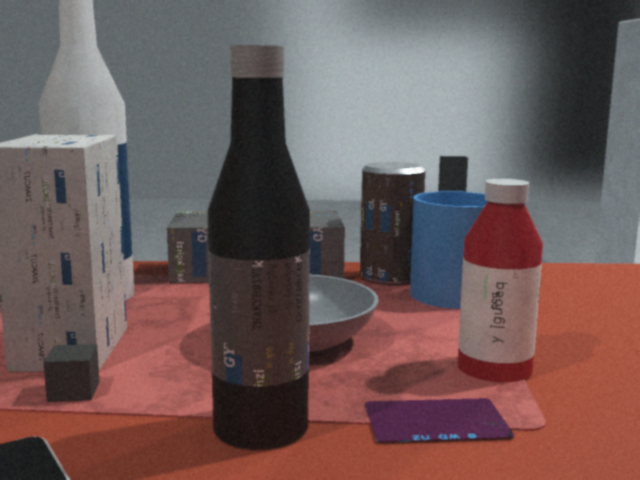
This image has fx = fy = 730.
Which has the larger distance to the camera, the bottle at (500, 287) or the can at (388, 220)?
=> the can
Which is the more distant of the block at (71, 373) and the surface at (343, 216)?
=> the surface at (343, 216)
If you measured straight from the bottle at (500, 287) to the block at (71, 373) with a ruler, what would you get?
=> 11.7 in
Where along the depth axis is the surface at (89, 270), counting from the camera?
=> 20.4 in
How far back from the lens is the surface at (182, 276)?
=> 29.8 in
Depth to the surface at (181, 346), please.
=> 23.1 in
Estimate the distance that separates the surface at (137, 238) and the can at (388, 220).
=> 134.3 in
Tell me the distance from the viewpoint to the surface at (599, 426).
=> 18.3 in
